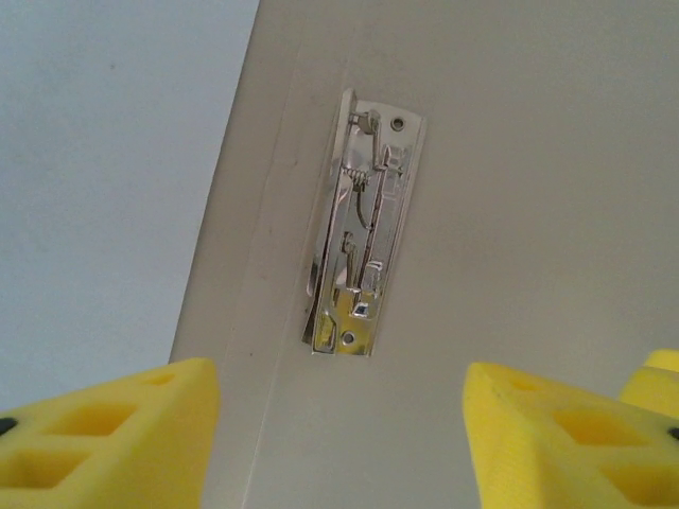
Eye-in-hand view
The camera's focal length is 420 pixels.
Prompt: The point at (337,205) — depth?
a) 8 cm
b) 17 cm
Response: b

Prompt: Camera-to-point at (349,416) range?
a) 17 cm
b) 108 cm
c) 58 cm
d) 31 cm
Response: a

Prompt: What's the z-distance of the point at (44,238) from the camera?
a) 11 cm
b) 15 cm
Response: b

